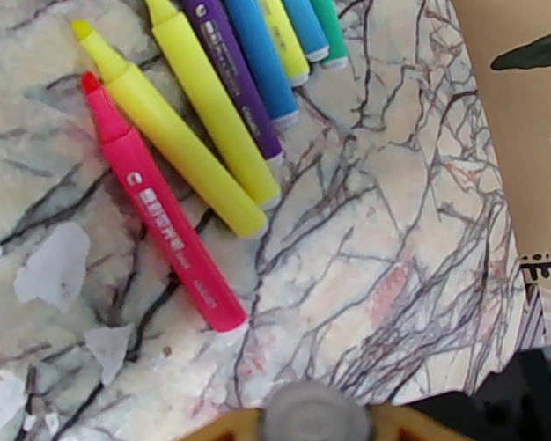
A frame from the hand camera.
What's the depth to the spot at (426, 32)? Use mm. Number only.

489

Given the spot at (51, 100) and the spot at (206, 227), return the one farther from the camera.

spot at (206, 227)

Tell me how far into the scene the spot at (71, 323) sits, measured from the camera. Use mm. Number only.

196

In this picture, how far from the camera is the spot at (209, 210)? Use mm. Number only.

258

